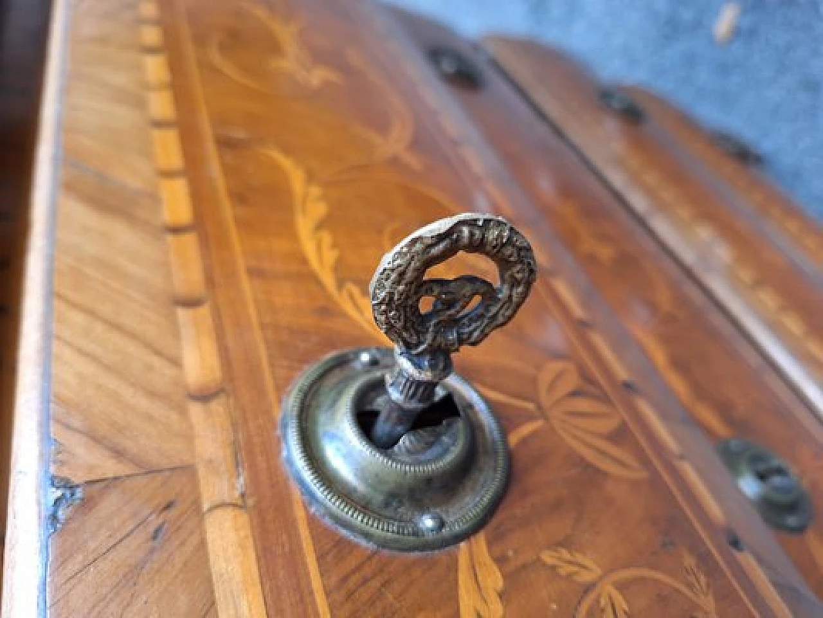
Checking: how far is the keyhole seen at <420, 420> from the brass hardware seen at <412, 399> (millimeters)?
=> 13 millimeters.
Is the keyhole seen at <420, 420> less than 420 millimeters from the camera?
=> Yes.
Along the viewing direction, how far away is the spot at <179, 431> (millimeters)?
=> 178 millimeters.
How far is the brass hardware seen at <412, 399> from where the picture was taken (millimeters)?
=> 176 millimeters.
